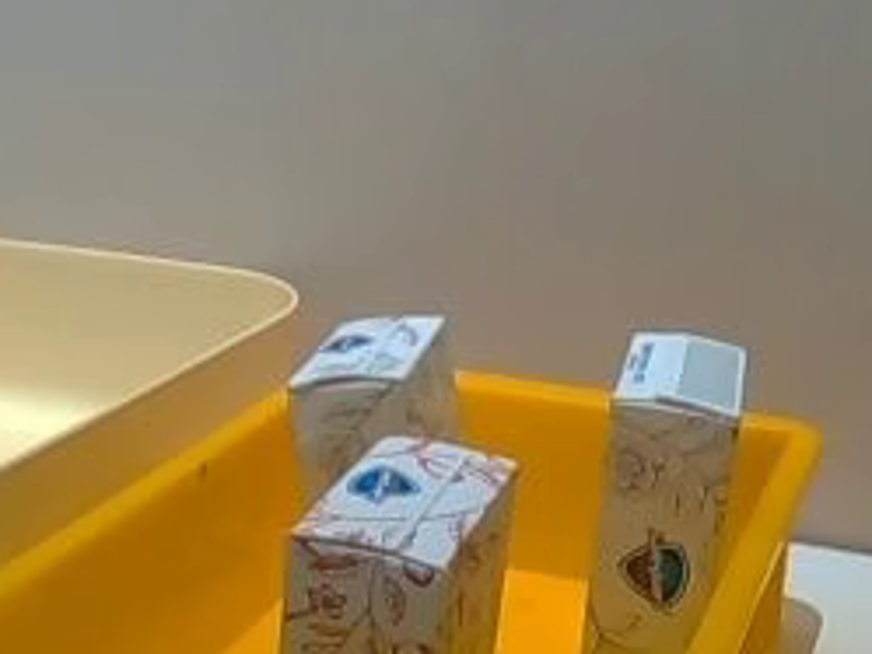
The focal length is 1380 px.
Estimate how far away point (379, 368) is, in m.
0.383
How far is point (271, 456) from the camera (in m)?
0.450
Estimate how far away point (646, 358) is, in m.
0.401
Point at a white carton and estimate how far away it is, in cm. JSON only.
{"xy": [677, 403], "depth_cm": 37.1}
